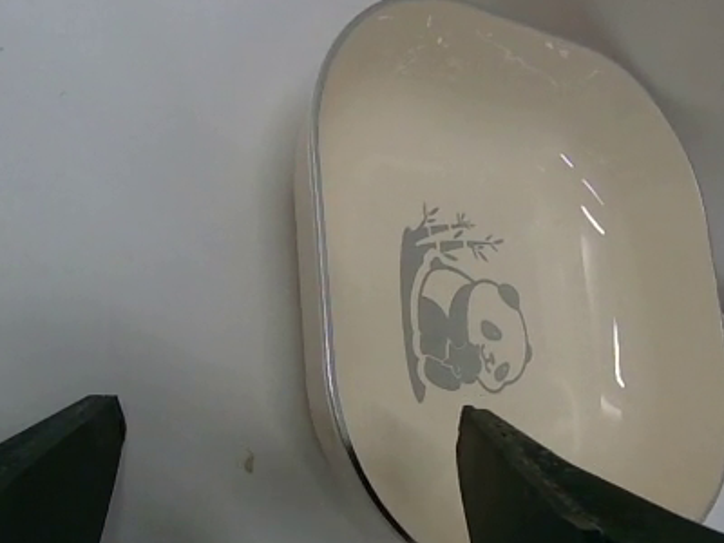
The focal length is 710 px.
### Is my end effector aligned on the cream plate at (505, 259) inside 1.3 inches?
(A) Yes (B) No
B

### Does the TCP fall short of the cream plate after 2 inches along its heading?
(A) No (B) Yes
B

